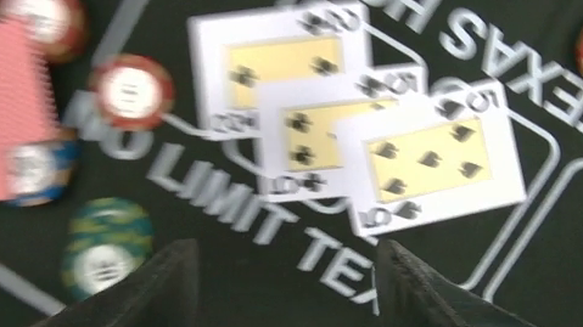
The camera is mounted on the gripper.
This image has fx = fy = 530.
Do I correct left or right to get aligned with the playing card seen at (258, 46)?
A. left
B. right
A. left
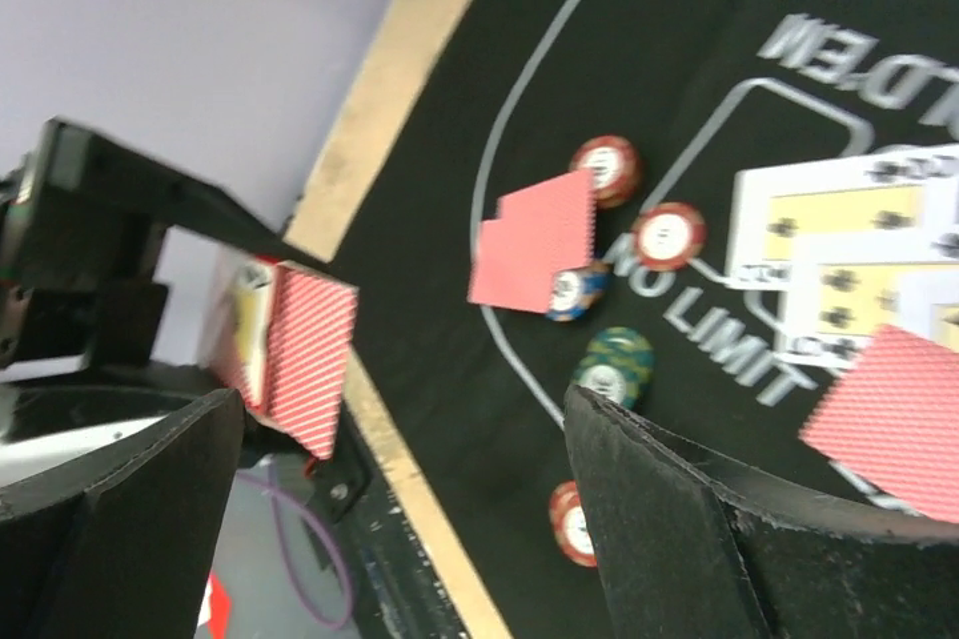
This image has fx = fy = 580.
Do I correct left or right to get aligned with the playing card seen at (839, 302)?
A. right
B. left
A. right
